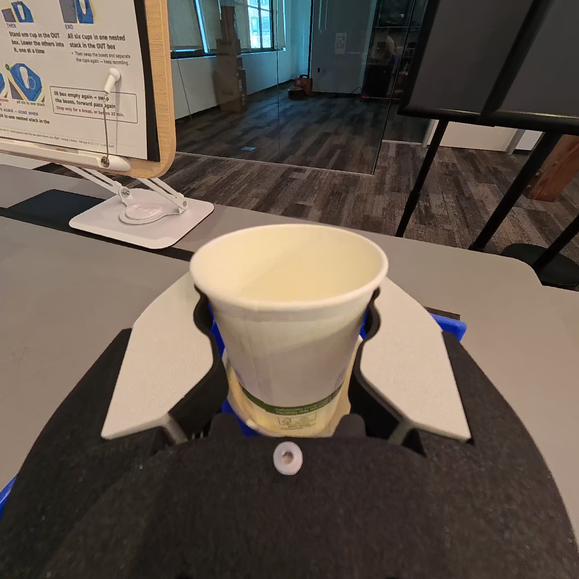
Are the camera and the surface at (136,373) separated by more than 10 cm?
No.

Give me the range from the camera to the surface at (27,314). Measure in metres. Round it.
About 0.30 m.

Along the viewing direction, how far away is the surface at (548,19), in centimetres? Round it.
About 35 cm.

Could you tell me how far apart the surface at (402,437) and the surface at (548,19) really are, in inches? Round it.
About 25 in.

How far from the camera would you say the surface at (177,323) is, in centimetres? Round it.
About 9 cm.

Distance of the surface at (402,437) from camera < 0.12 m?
Yes.

